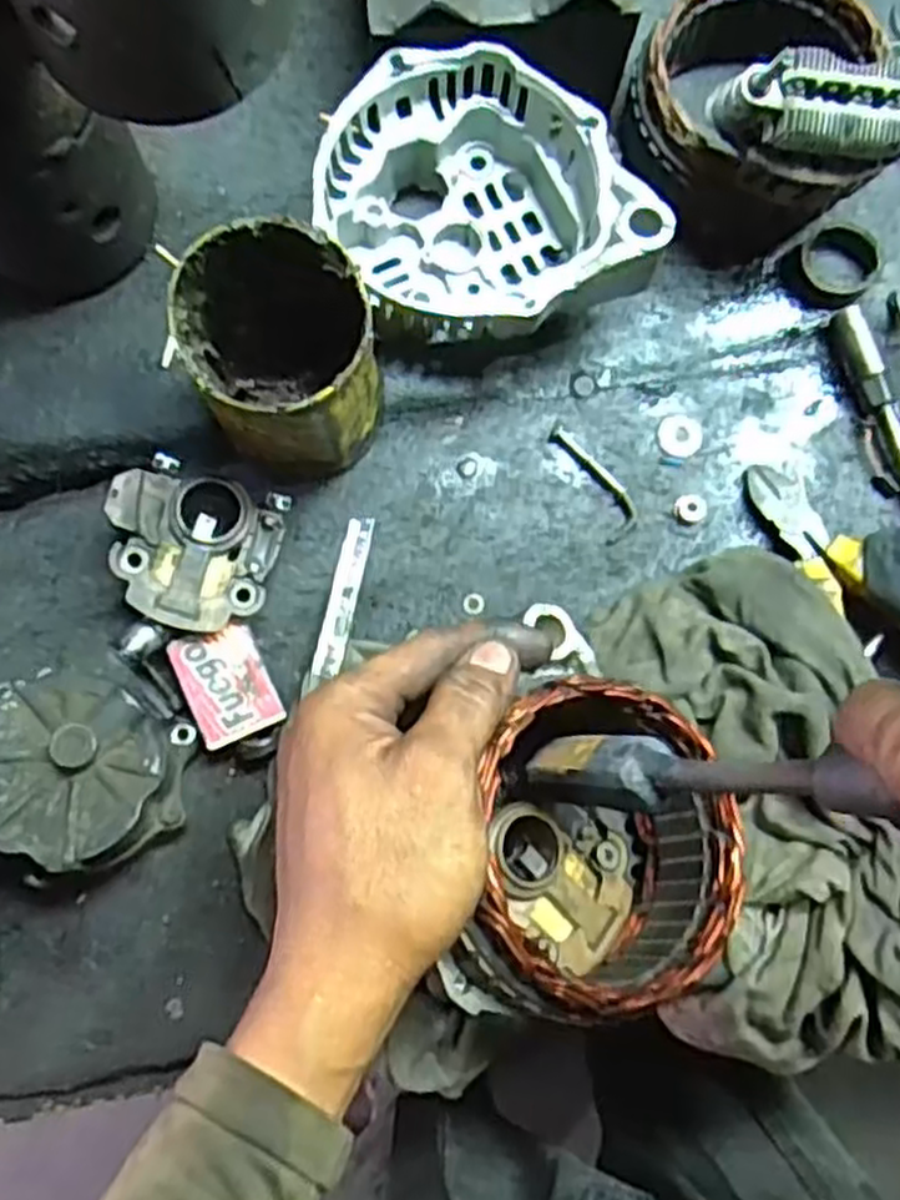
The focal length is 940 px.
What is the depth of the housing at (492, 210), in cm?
43.1
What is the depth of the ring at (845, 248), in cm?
46.0
